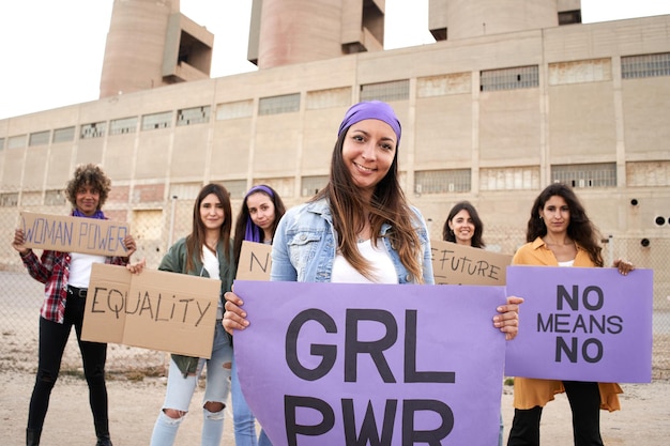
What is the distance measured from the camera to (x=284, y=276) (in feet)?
6.06

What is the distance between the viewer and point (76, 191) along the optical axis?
145 inches

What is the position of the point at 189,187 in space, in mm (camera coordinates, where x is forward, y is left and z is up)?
(34781, 10647, 2593)

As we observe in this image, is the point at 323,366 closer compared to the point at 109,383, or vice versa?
the point at 323,366

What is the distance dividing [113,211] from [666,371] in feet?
123

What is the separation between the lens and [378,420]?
62.0 inches

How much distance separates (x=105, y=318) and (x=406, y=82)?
92.7ft

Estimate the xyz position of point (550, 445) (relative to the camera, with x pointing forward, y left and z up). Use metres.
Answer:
(4.09, -1.86, -1.92)

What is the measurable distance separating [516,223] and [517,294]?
23715 mm

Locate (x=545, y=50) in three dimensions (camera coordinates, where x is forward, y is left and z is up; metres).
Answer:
(25.83, -11.47, 9.39)

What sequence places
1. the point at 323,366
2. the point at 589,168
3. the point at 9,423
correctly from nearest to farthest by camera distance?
the point at 323,366, the point at 9,423, the point at 589,168

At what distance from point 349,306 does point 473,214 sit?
296cm

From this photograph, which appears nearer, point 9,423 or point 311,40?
point 9,423

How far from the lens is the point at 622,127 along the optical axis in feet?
80.2

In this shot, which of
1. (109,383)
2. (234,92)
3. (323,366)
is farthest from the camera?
(234,92)

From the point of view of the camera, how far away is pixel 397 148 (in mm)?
1877

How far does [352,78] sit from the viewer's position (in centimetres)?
3031

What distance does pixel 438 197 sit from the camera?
27.3 meters

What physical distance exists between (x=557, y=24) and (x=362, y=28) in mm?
15935

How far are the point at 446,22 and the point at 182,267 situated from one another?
36.9 metres

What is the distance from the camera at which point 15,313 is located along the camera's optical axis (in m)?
11.2

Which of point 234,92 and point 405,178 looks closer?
point 405,178

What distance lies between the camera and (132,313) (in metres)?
3.02
